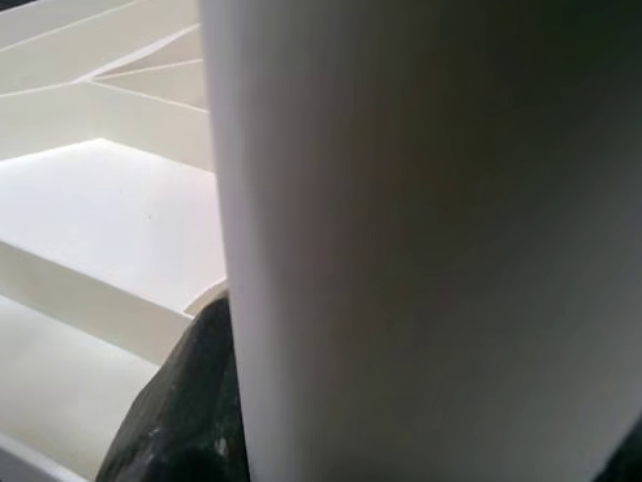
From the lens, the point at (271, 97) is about 2 inches away.
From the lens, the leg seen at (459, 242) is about 2 inches away.
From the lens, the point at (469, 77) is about 2 inches away.
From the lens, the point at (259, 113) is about 2 inches away.
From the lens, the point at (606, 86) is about 2 inches away.
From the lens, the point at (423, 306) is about 2 inches away.
